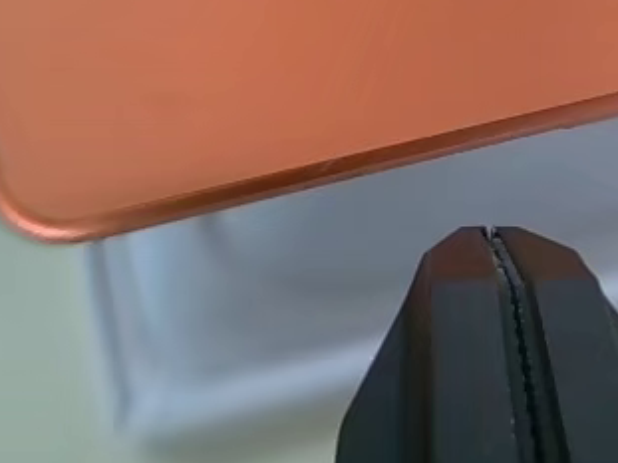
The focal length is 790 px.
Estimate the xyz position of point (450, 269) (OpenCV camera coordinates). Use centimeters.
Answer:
(1.5, 0.4, 8.0)

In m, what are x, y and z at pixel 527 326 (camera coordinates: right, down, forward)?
(0.020, 0.009, 0.071)

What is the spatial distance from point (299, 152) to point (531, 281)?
58 millimetres

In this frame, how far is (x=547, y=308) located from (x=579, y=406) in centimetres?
1.2

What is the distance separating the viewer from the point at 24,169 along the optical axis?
0.415 feet

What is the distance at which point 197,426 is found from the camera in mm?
189

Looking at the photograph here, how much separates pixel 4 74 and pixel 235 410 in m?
0.097

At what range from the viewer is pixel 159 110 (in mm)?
125

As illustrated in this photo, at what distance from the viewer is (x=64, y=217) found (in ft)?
0.416

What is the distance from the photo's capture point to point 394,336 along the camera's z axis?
77mm

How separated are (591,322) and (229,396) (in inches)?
5.27

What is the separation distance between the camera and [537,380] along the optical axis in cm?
6.5

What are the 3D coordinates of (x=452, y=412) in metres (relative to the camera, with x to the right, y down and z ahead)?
(0.012, 0.015, 0.063)

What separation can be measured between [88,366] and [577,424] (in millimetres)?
155

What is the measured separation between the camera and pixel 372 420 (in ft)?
0.225

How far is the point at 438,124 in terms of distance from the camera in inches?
5.05

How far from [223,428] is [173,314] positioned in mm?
31

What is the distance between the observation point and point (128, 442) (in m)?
0.188
